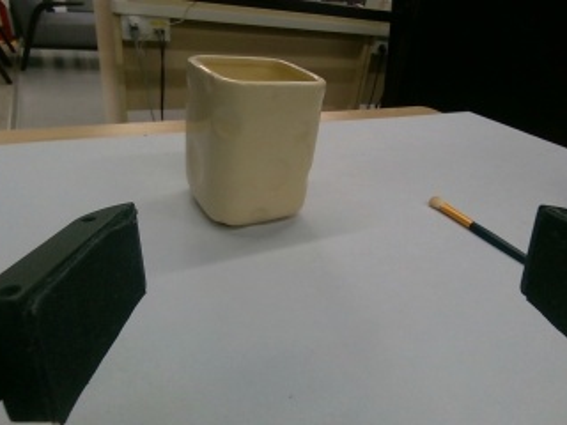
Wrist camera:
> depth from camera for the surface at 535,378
20.8 cm
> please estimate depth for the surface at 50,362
6.0 cm
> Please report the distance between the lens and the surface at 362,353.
20.9 cm
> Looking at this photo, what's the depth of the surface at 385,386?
19.3 cm
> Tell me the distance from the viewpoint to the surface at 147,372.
18.4 cm
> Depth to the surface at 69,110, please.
248.1 cm
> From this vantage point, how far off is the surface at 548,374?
21.1 cm
